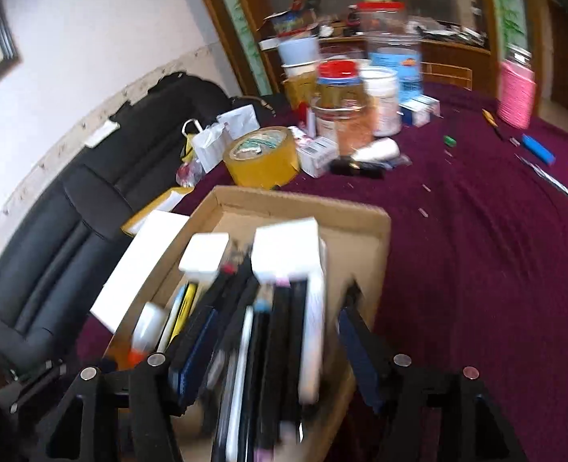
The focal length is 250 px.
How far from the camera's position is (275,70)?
1.25 m

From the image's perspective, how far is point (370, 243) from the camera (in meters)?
0.23

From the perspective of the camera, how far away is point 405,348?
16.5 centimetres

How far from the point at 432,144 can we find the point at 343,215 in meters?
0.24

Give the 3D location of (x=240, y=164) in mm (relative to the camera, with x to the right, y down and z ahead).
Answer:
(-58, -90, 322)

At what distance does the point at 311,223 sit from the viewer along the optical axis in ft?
0.71

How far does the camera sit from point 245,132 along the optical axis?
1076 mm

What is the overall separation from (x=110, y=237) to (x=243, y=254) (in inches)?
37.03

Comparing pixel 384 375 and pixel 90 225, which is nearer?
pixel 384 375

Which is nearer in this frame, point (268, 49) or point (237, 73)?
point (268, 49)

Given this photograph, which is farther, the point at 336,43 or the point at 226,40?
the point at 226,40

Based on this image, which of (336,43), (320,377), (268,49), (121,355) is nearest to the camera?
(320,377)

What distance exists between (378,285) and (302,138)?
0.979ft

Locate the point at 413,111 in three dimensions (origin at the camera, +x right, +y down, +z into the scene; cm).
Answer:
(22.4, -21.1, 35.1)

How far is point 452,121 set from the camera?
35.9 centimetres

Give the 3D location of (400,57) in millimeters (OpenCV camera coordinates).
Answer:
(204, -307, 319)

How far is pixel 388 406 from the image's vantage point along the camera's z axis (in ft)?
0.19

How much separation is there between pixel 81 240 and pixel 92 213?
0.415ft

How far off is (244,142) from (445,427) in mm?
396

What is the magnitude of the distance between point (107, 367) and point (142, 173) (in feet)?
3.49

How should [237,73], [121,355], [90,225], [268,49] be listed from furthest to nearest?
[237,73], [268,49], [90,225], [121,355]

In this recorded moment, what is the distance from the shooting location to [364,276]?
21.3cm

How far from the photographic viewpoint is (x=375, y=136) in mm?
367
